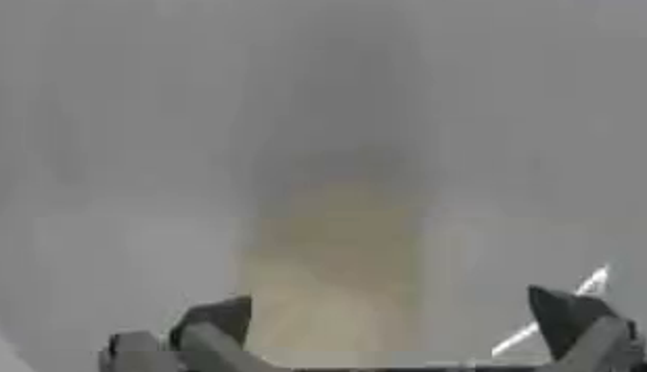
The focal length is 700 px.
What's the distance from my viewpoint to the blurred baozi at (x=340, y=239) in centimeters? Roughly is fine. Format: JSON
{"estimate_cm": 31}
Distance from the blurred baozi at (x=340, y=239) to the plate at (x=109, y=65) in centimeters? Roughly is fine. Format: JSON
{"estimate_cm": 12}
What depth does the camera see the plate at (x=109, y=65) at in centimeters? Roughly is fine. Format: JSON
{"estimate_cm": 28}
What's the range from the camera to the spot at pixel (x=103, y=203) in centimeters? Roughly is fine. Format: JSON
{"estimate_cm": 29}
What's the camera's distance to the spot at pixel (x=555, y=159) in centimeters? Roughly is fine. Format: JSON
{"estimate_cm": 32}
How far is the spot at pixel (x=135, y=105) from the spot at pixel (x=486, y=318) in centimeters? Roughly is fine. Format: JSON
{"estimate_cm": 19}
